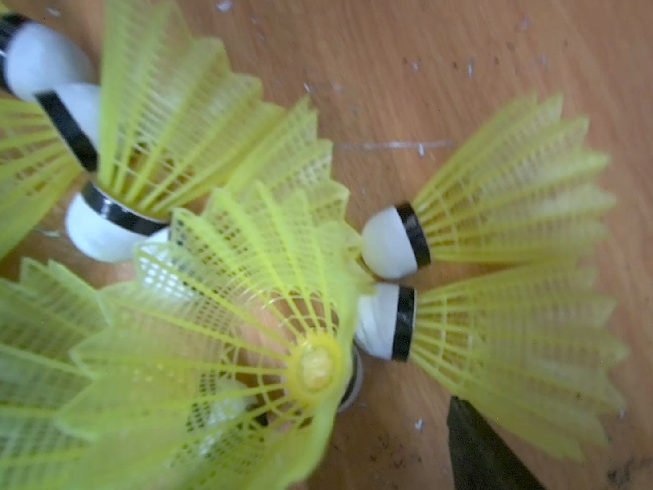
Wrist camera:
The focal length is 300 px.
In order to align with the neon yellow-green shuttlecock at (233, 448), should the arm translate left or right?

I'd say left.

